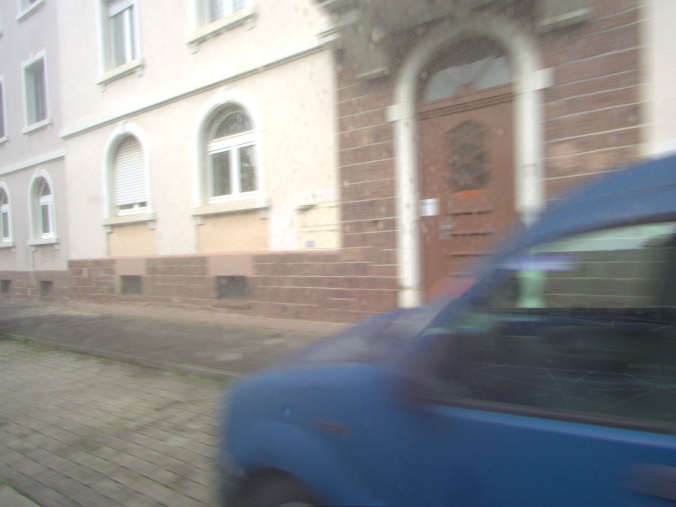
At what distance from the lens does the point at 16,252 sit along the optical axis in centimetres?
1291

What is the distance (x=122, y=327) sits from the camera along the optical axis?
7.74 m

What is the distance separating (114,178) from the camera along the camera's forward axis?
943 centimetres

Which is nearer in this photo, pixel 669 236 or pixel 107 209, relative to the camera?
pixel 669 236

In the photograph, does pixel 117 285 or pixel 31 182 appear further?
pixel 31 182

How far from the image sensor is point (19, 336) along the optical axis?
742cm

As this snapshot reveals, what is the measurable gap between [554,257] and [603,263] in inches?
8.0

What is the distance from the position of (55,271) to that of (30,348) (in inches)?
210

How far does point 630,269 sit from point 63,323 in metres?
9.73

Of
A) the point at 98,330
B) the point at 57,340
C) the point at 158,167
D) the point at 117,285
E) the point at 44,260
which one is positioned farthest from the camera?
the point at 44,260

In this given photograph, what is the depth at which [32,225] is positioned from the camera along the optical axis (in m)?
12.1

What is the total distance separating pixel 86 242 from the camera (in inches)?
393

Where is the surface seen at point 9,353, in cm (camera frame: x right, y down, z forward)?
(-512, 151, 659)

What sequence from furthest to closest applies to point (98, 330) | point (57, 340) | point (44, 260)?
point (44, 260)
point (98, 330)
point (57, 340)

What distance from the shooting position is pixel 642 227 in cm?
109

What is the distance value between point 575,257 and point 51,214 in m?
13.8

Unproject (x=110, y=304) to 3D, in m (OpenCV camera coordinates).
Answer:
(-5.06, 1.11, 9.38)

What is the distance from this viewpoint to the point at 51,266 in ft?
38.3

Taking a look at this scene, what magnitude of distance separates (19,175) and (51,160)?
2.10 meters

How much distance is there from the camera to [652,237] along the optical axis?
3.69ft

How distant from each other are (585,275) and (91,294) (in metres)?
10.9

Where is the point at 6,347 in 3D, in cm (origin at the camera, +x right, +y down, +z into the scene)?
(-561, 153, 716)

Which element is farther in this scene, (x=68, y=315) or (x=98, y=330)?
(x=68, y=315)
